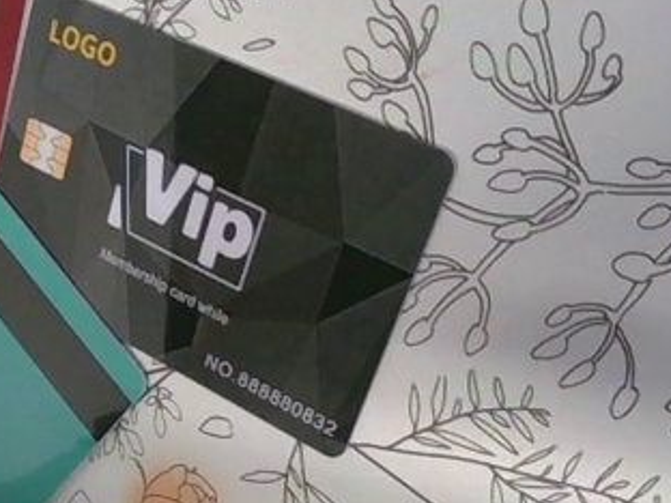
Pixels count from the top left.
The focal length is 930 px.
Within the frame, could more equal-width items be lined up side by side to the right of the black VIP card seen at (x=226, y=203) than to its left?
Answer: yes
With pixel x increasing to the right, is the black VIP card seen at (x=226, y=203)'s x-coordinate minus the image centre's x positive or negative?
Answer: negative
